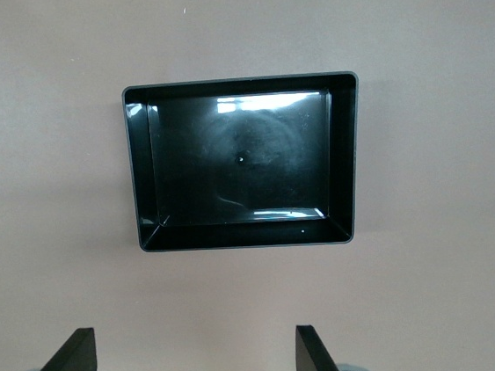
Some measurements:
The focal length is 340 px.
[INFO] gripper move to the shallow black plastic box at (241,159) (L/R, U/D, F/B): right: 5.4 centimetres, up: 9.5 centimetres and forward: 42.9 centimetres
